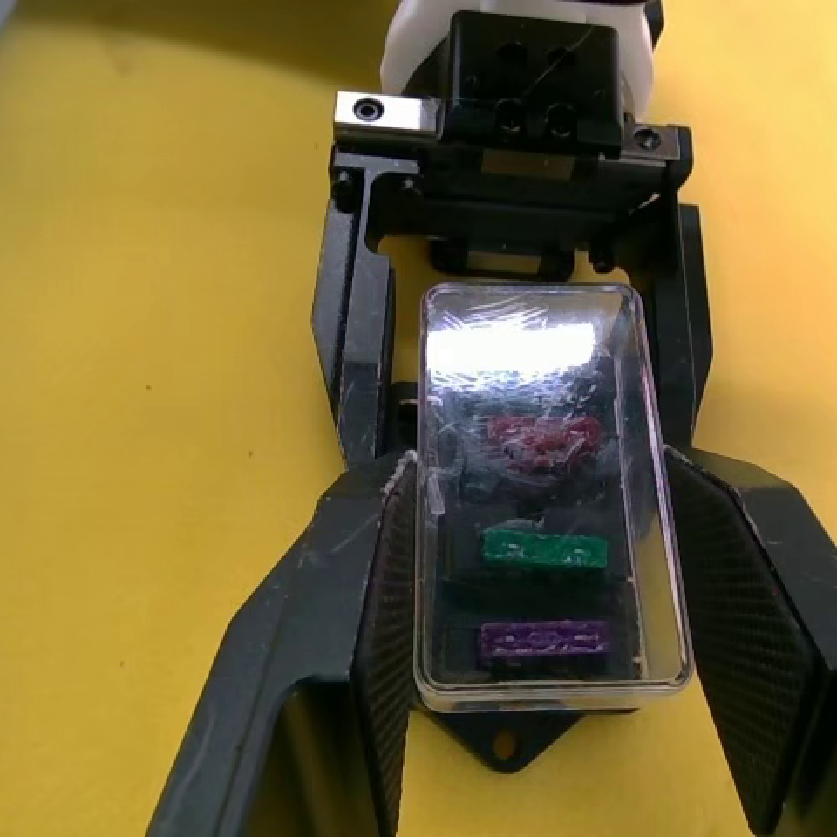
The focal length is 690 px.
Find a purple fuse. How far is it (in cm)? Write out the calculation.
Pixel: (567, 637)
Opposite edges: (479, 643), (607, 639)
Span in pixels = √((607 − 479)² + (643 − 639)²) = 128 px
True span ≈ 1.9 cm
Depth = focal length × true span / span in pixels = 690 × 1.9 / 128 = 10.2 cm
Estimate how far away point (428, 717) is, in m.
0.126
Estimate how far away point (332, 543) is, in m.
0.071
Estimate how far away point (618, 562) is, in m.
0.106
